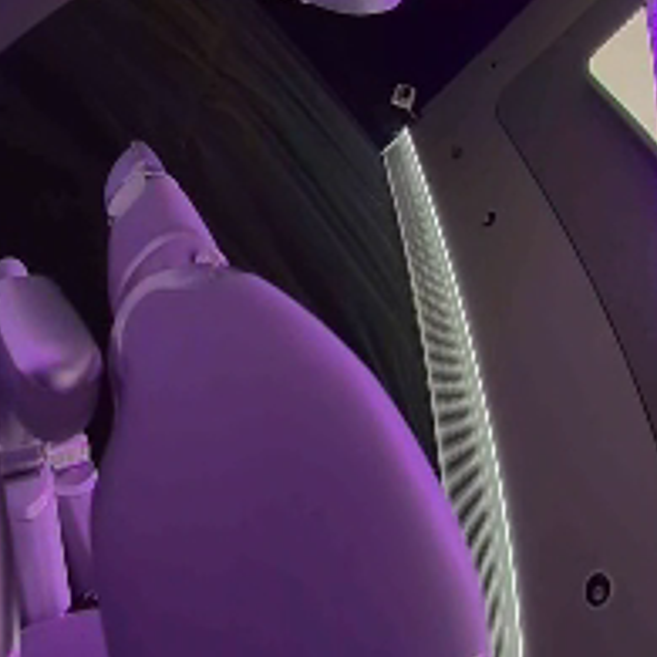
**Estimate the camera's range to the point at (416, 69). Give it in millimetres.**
roughly 3034 millimetres

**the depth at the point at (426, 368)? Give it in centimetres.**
roughly 193.9 centimetres

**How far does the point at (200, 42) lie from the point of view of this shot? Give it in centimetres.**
roughly 153.3 centimetres

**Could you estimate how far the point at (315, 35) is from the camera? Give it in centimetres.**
roughly 278.9 centimetres

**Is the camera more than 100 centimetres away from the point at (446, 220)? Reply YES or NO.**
YES

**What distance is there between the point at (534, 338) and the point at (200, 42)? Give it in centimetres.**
roughly 152.1 centimetres

